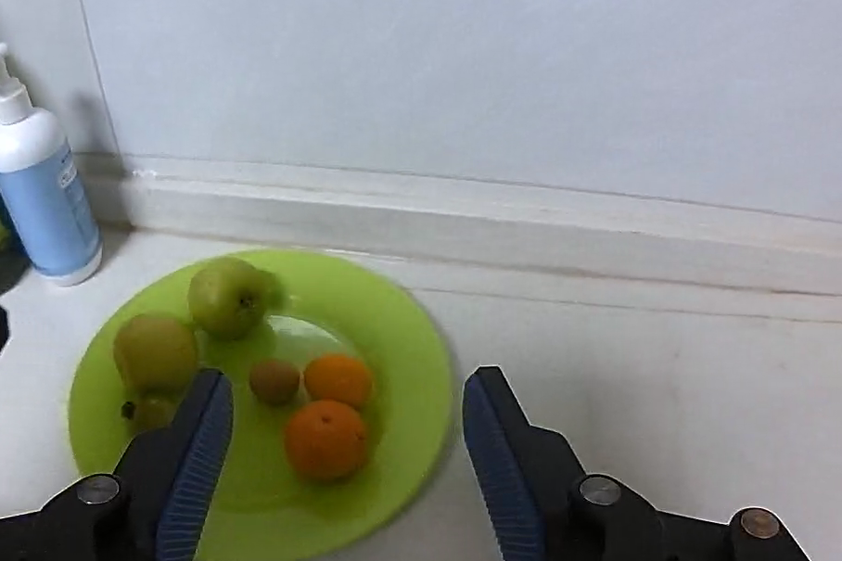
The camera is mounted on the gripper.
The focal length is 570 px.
Operator: Does the green apple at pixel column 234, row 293 come in wider than 9.8 cm? Answer yes or no.
Robot: no
Operator: Tell me the move, in the camera's own directions (left/right, up/down, forward/back), that brings the lime-green plate at pixel column 264, row 519 to where the orange at pixel column 326, row 431 is. In cm, please.
Robot: 3.1 cm right, 4.6 cm up and 0.9 cm forward
Operator: Does the green apple have to shift right or left so it's in the horizontal middle of the photo?
Robot: right
Operator: in the photo, does the orange at pixel column 326, row 431 have to go down or up to get to the green apple?
Robot: up
